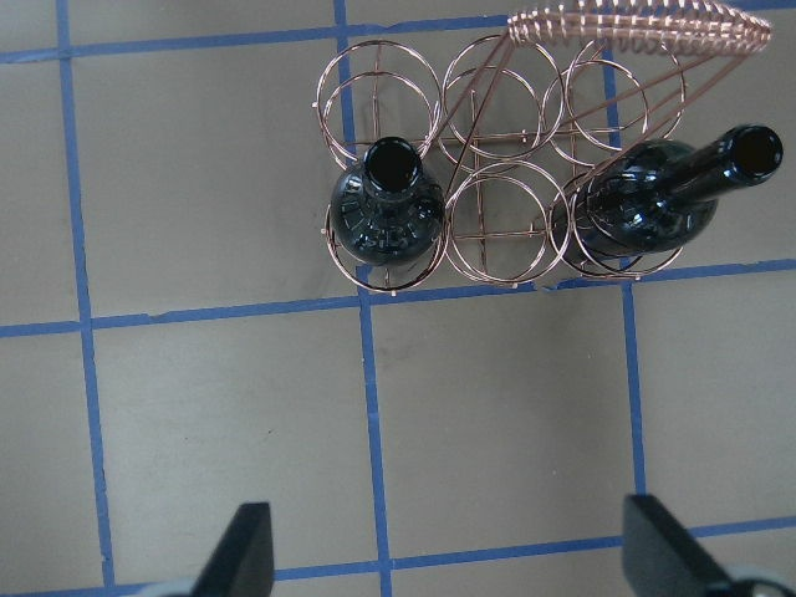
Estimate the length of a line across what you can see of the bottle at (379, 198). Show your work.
Real span ~ 6.7 cm
Edges: (349, 167), (428, 247)
Span in pixels = sqrt((428 - 349)**2 + (247 - 167)**2) = 112 px
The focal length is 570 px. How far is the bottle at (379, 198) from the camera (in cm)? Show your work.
Distance from the camera = focal length * real span / span in pixels = 570 * 6.7 / 112 = 34.1 cm
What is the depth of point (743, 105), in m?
0.52
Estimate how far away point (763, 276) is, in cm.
52.6
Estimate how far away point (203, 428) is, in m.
0.51
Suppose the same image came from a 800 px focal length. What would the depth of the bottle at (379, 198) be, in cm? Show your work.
Distance from the camera = focal length * real span / span in pixels = 800 * 6.7 / 112 = 47.9 cm
